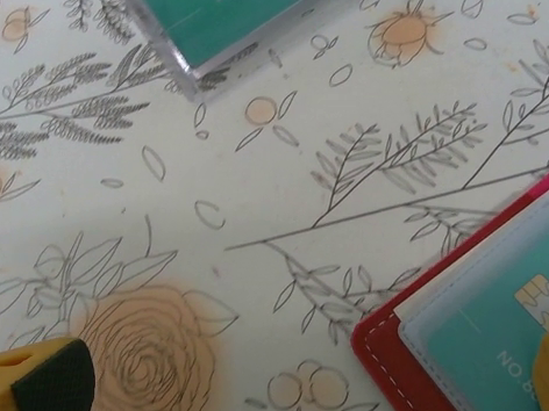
The distance from the teal credit card located at (482,333) to the point at (141,161) is 103 millimetres.
Judging by eye, the teal credit card located at (482,333) is 101 millimetres from the camera.
The point at (30,395) lies at roughly 79 millimetres from the camera.
distance from the point at (6,220) to the point at (473,338) is roughly 134 millimetres
Seen from the camera, the point at (249,237) lies at a depth of 124 millimetres.
Between the point at (480,125) and the point at (514,382), the one that lies farther from the camera is the point at (480,125).
